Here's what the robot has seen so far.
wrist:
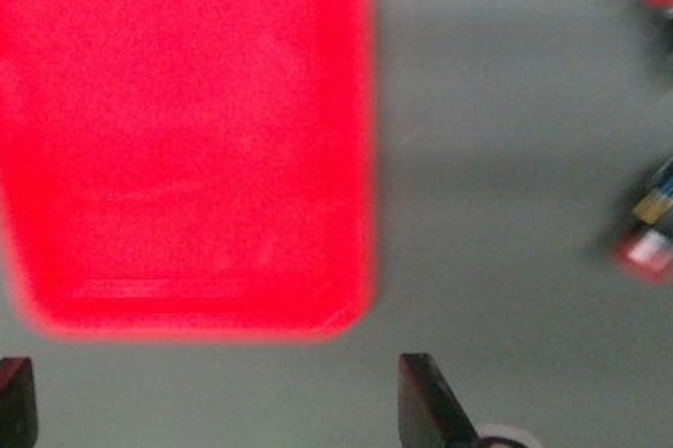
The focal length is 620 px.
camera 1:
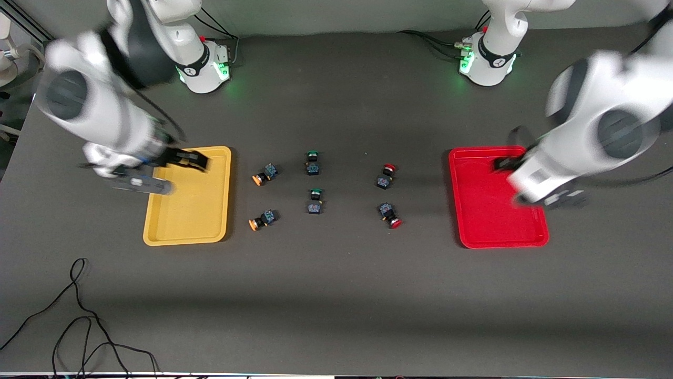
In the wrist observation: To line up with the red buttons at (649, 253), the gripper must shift right.
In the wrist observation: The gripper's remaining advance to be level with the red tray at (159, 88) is 0.28 metres.
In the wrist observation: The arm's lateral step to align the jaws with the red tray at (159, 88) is 0.06 metres left.
